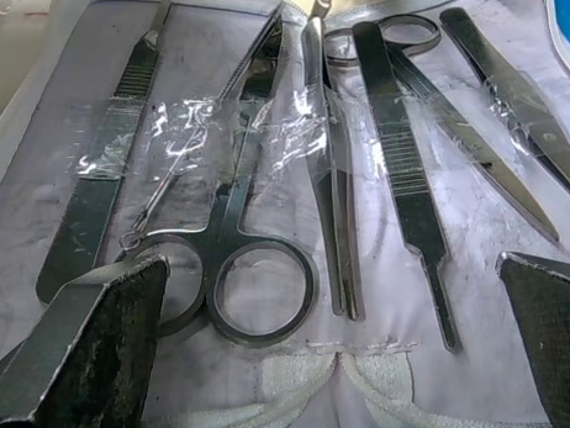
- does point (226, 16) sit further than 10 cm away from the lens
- yes
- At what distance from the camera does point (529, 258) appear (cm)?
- about 10.2 cm
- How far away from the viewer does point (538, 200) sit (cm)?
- about 11.5 cm
